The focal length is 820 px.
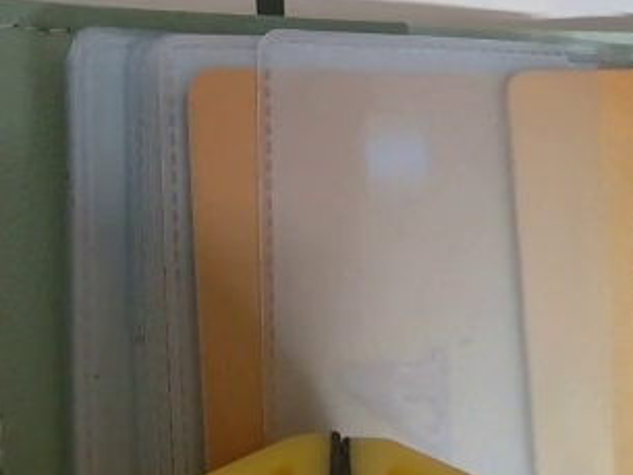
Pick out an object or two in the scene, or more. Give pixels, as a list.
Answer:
- clear pocket (384, 241)

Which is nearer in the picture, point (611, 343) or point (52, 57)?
point (52, 57)

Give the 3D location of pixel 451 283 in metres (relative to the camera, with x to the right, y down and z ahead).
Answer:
(0.017, 0.006, 0.104)

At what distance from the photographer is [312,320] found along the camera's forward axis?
0.10 metres

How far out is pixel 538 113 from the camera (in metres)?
0.11

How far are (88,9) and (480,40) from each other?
0.05 metres

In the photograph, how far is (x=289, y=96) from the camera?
94mm

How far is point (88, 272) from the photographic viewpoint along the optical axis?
0.09 meters

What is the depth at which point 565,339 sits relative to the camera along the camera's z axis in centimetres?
11.3

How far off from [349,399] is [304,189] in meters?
0.03

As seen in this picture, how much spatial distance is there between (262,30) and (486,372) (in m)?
0.05

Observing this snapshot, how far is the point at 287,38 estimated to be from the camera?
0.09 metres

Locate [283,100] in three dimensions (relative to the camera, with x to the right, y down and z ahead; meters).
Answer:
(-0.004, -0.016, 0.094)

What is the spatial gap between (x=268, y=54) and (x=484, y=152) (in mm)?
32

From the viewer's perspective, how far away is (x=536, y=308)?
110mm

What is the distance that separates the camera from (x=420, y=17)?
0.12 metres
